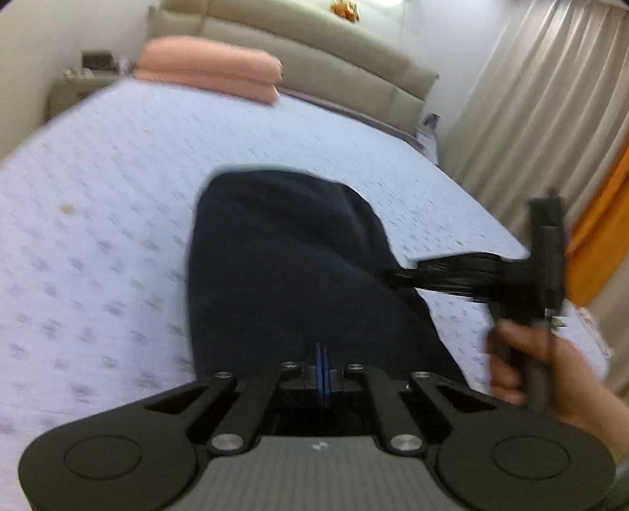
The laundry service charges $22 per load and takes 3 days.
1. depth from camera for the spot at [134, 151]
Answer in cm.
Somewhere near 51.1 centimeters.
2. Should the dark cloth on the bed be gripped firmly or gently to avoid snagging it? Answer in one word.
Gently
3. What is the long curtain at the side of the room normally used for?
It is normally used to block light and give privacy.
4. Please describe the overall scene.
This is a bedroom with a large bed covered in a pale patterned sheet, with a padded headboard behind it. A dark piece of fabric lies near the front of the bed, and a hand on the right is holding a black device. Folded pinkish items sit near the headboard, and curtains hang on the right.
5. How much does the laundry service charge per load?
The laundry service charges $22 per load.
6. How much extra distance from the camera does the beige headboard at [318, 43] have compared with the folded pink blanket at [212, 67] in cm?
My estimate is 51.2 centimeters.
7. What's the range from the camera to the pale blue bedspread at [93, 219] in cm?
Approximately 33.4 centimeters.
